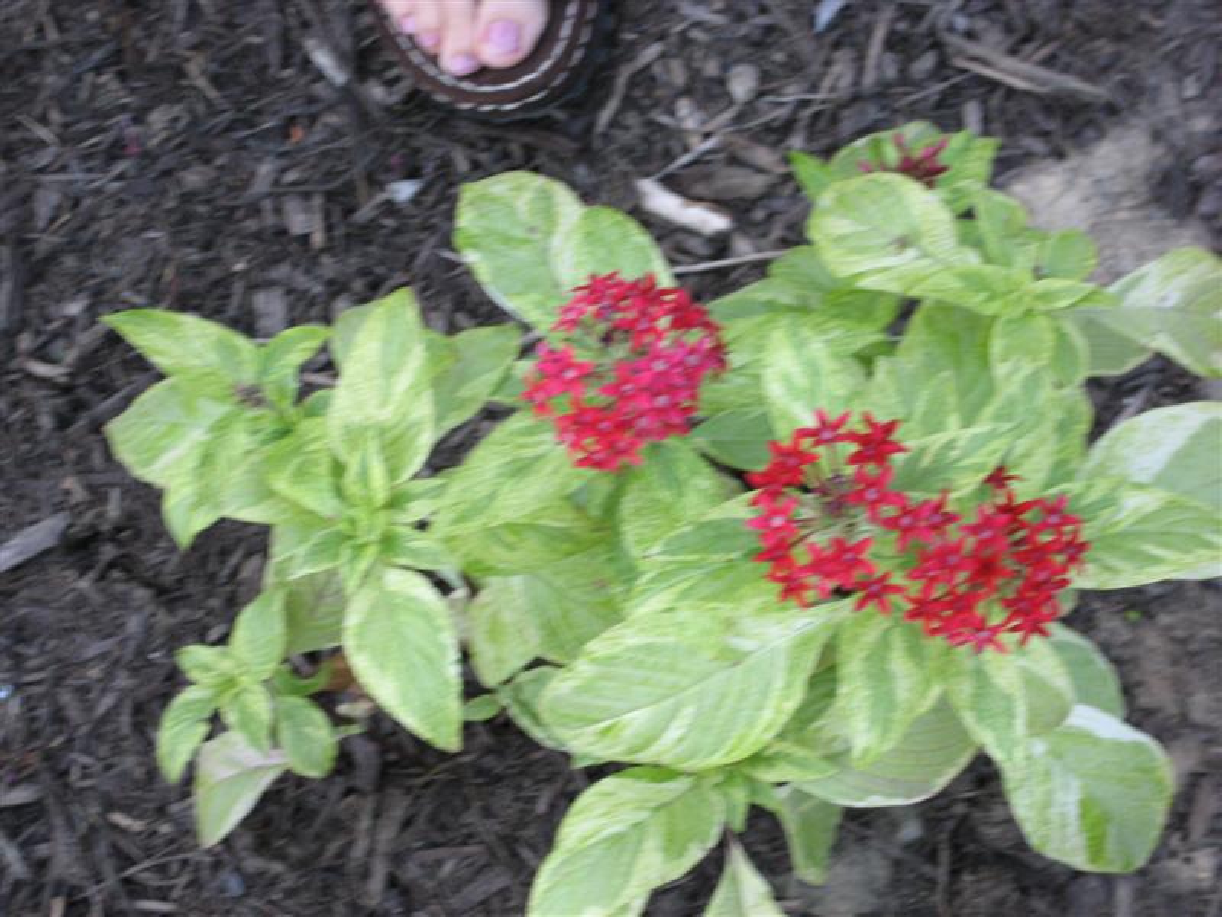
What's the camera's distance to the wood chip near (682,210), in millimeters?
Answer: 834 millimeters
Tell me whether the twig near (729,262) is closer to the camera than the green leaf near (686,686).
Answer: no
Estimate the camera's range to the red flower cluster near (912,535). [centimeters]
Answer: 53.9 centimeters
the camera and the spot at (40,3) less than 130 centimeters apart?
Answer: yes
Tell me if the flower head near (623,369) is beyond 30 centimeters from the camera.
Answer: yes
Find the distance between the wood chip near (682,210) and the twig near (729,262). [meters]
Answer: 0.033 meters
